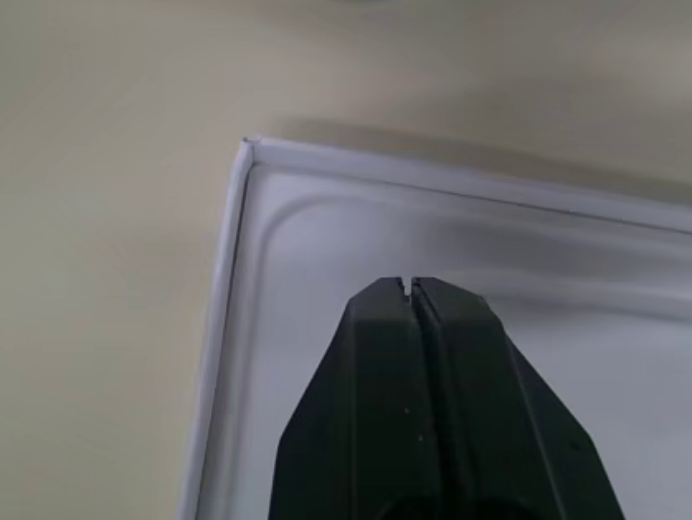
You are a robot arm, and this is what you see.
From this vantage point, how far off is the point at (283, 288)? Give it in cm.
about 12.4 cm
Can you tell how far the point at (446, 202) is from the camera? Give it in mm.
about 131 mm
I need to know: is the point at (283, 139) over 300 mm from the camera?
no
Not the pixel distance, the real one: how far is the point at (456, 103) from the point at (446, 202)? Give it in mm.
about 30 mm
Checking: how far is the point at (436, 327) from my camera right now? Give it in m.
about 0.075 m
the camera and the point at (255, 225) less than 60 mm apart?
no
